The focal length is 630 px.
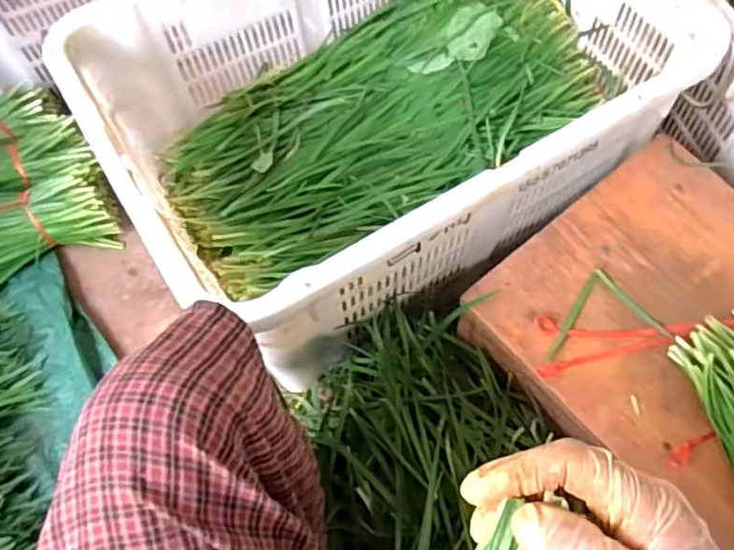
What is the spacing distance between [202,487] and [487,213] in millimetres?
445

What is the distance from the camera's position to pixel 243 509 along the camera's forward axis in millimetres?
390

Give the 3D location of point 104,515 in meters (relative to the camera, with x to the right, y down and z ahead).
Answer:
(-0.146, 0.135, 0.363)

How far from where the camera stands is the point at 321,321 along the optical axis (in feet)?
2.248

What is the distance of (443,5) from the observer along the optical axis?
2.979 ft

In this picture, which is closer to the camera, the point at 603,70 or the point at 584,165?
the point at 584,165

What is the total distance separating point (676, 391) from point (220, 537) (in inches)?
17.21

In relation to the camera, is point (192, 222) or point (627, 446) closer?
point (627, 446)

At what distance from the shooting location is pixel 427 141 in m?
0.880

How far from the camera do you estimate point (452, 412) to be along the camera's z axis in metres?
0.650

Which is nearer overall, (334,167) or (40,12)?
(334,167)

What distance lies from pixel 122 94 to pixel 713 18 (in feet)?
2.354

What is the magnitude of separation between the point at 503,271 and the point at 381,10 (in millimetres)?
495

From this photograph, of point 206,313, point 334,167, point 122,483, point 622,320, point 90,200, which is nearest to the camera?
point 122,483

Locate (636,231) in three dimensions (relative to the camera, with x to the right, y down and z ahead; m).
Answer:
(0.292, -0.047, 0.664)

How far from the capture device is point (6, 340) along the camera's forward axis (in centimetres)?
91.1

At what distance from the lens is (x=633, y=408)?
1.903ft

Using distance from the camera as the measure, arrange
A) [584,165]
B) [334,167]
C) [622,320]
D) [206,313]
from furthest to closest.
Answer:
1. [334,167]
2. [584,165]
3. [622,320]
4. [206,313]

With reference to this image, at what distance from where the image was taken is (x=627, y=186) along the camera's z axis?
68.7 cm

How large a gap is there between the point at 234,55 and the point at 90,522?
675mm

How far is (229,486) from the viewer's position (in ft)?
1.262

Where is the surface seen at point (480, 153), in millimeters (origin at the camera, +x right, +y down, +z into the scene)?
(157, -167, 855)

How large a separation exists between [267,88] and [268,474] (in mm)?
646
